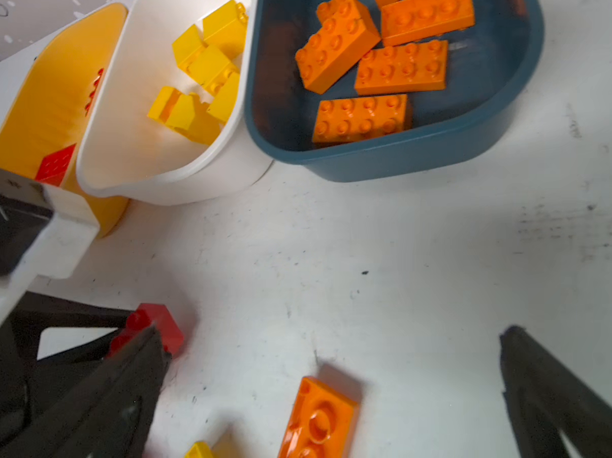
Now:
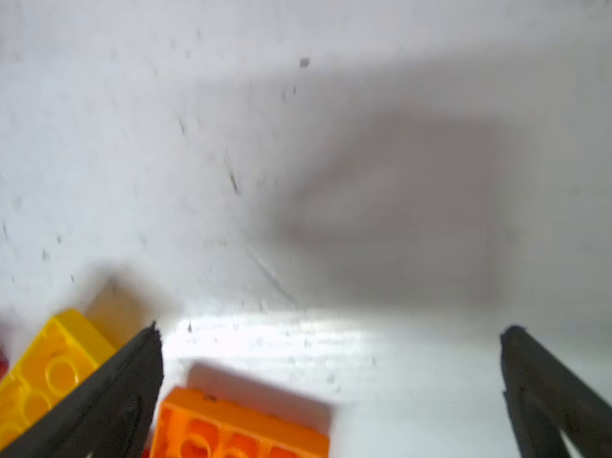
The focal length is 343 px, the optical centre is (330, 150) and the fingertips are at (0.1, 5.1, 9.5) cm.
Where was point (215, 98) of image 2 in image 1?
[310, 294]
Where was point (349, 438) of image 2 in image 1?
out of view
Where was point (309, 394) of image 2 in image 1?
out of view
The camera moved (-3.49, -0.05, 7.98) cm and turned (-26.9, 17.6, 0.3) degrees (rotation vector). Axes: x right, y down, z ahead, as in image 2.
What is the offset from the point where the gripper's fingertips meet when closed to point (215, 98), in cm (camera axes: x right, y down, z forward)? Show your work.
Same point in image 1: (310, 294)
Lens distortion: small, but non-square pixels can throw off triangulation
Depth by eye ≈ 13.7 cm
Right of the camera = (x − centre x) × depth ÷ focal length = (215 − 330) × 13.7 ÷ 343 = -4.6 cm
Down from the camera = (y − centre y) × depth ÷ focal length = (98 − 150) × 13.7 ÷ 343 = -2.1 cm
From the fingertips = (right, down, depth) − fingertips = (-4.6, -2.1, 13.7) − (0.1, 5.1, 9.5) = (-4.7, -7.2, 4.2) cm
Would closing now pinch that exact spot? no
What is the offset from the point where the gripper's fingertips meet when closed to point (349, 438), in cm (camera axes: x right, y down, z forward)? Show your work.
Same point in image 1: out of view, so can't triangulate
Depth by eye ≈ 13.2 cm
Right of the camera ≈ 0.7 cm
Down from the camera ≈ 10.4 cm
From the fingertips = (right, down, depth) − fingertips = (0.7, 10.4, 13.2) − (0.1, 5.1, 9.5) = (0.6, 5.3, 3.7) cm
Would closing now pinch that exact spot? no
